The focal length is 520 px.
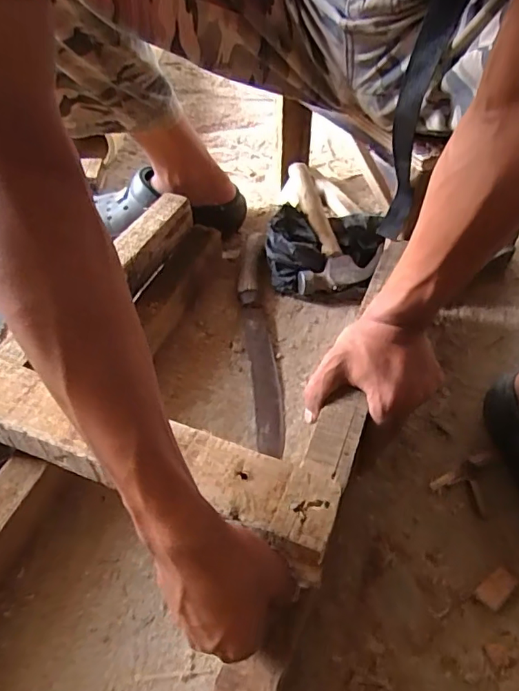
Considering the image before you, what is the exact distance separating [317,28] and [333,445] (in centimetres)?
38.9

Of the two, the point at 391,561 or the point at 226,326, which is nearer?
the point at 391,561

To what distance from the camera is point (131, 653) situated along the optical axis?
43.5 centimetres

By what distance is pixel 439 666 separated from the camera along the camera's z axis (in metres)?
0.425

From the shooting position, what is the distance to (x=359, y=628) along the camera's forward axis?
443mm

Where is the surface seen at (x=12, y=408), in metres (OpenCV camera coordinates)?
(-0.205, 0.052, 0.429)

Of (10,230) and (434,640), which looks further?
(434,640)

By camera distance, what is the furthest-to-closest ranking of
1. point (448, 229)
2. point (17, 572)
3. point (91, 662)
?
point (17, 572) → point (91, 662) → point (448, 229)

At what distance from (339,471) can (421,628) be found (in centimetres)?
16.8

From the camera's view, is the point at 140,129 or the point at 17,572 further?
the point at 140,129

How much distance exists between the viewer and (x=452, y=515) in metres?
0.507

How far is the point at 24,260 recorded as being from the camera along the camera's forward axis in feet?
0.882

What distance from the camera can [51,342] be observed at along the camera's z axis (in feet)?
0.909

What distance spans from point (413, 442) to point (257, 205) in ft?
1.596

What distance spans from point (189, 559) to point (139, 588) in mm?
204

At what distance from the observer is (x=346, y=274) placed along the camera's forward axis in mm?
682

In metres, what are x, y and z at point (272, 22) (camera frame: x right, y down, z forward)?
(0.012, -0.310, 0.495)

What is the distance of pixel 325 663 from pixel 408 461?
21.1cm

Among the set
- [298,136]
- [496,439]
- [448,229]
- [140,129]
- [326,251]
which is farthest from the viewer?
[298,136]

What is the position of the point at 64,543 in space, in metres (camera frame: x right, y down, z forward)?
(-0.186, 0.189, 0.493)

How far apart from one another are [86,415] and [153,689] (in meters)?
0.276

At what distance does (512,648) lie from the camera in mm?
428

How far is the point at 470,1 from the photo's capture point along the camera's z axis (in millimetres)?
397
